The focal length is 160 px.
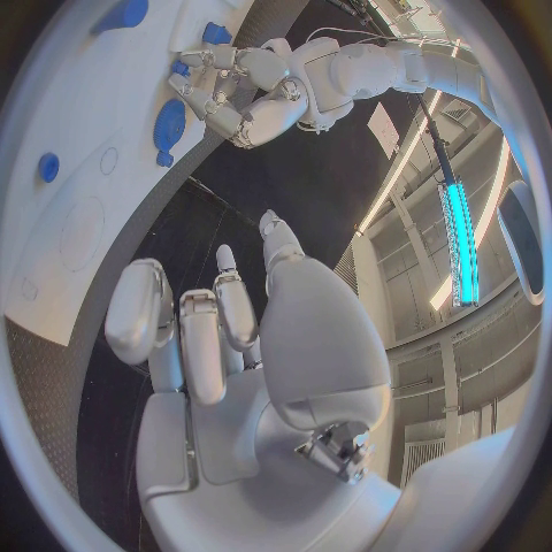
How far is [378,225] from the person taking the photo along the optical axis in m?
2.792

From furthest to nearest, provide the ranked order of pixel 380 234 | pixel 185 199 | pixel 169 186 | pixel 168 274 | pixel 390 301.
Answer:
1. pixel 380 234
2. pixel 390 301
3. pixel 185 199
4. pixel 168 274
5. pixel 169 186

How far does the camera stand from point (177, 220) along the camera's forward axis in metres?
0.762

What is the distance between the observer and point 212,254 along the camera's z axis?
33.13 inches

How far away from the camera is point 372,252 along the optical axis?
2.734m

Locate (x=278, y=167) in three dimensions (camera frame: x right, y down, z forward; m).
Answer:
(0.054, -0.554, 0.900)

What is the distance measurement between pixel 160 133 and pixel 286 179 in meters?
0.916

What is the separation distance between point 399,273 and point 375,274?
57.5 cm

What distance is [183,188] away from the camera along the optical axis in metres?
0.826

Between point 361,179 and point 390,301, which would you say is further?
point 390,301

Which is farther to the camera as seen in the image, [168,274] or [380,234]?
[380,234]

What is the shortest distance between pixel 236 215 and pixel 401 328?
2.848 metres

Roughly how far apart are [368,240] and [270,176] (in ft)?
9.212

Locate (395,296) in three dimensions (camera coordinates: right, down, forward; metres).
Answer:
(2.331, 0.311, 2.344)

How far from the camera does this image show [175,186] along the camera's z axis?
0.282 m

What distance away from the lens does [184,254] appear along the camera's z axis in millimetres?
747

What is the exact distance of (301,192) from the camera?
3.211 ft

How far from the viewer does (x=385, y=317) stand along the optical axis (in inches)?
82.96

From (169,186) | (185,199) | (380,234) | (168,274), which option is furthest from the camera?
(380,234)

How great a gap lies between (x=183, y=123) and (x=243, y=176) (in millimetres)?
844

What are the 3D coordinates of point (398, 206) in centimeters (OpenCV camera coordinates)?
(226.0, -97.7, 208.2)

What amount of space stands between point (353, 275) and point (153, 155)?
2.182m

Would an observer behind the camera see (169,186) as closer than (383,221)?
Yes
